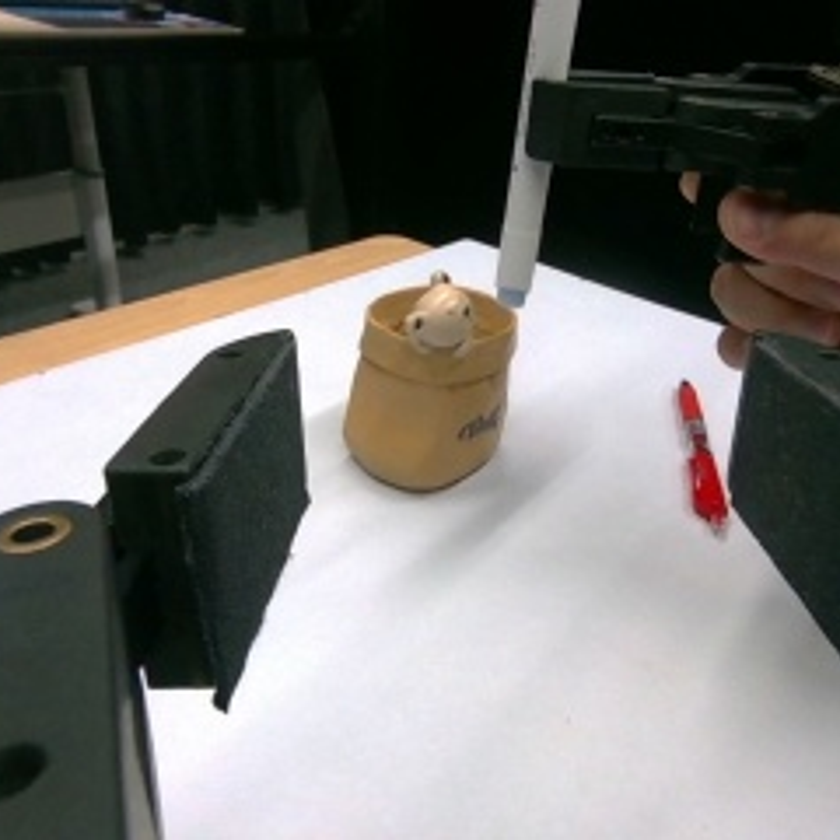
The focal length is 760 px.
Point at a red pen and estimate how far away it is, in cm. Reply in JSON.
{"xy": [698, 456], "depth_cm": 40.3}
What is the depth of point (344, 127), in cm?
153.6
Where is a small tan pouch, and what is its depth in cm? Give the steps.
Position in the image: (428, 407)
Opposite edges: (354, 374), (506, 402)
Span in the image = √((506 - 354)² + (402 - 374)²) = 155 px
True span ≈ 7.5 cm
Depth = focal length · true span / span in the image = 760 · 7.5 / 155 = 36.8 cm
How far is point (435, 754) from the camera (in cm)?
25.0
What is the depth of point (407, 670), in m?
0.279
